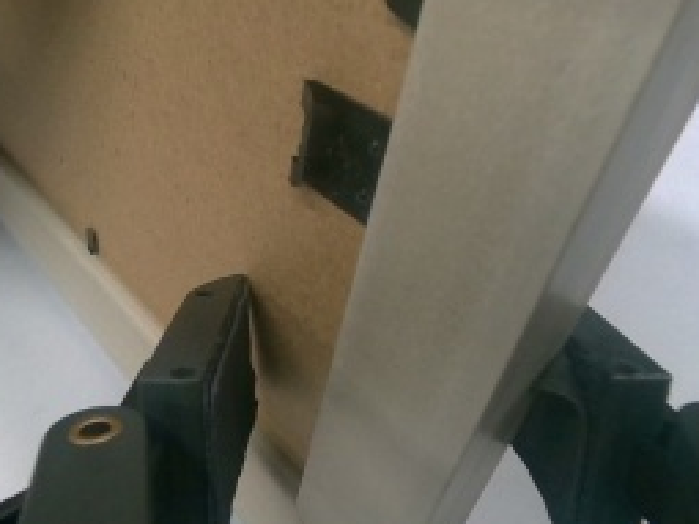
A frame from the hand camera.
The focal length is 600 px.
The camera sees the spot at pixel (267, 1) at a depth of 8.2 centimeters.
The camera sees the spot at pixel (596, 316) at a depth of 8.4 centimeters.
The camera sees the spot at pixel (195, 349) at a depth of 7.6 centimeters.
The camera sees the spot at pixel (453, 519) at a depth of 8.0 centimeters.
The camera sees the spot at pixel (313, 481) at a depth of 8.6 centimeters.
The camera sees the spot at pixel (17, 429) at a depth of 14.0 centimeters.
